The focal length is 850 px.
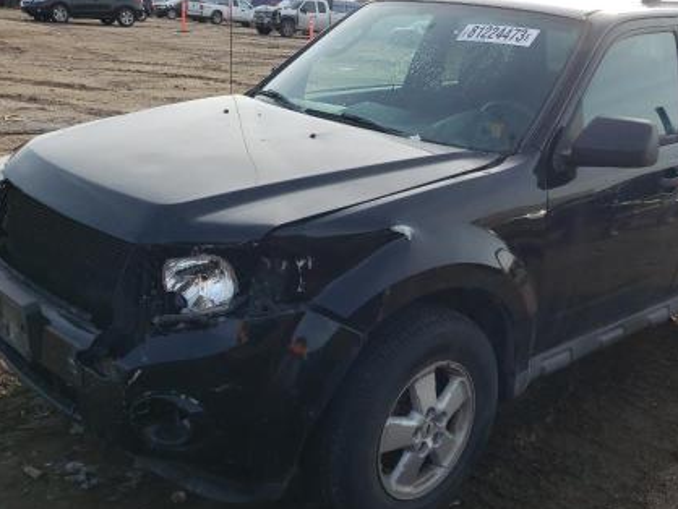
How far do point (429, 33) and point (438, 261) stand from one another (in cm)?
166

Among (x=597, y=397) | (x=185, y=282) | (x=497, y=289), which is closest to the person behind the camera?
(x=185, y=282)

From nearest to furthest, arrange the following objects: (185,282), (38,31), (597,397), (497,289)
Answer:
(185,282), (497,289), (597,397), (38,31)

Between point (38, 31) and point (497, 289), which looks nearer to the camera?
point (497, 289)

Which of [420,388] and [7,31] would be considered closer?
[420,388]

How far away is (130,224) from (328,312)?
0.67 m

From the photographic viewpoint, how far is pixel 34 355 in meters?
2.90

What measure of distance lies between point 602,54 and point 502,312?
48.1 inches

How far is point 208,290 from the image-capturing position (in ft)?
8.40

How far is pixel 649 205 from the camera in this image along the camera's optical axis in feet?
12.2

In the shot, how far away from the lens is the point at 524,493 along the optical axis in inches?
134

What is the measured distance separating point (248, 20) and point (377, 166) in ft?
139

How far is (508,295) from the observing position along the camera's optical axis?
312 centimetres

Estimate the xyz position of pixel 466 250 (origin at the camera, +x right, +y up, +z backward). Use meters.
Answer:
(0.44, 0.01, -2.90)

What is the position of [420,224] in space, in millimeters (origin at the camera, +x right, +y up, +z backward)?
(272, 99, -2810)

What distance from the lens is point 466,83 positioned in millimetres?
3645

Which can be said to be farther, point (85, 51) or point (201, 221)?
point (85, 51)

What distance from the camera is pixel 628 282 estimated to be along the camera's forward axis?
3.82 meters

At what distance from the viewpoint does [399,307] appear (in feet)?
9.01

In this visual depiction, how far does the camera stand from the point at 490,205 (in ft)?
9.98

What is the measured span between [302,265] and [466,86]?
1.45 metres

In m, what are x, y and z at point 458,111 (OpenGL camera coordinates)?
(0.50, 0.60, -3.54)

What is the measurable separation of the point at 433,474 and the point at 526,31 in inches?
75.9
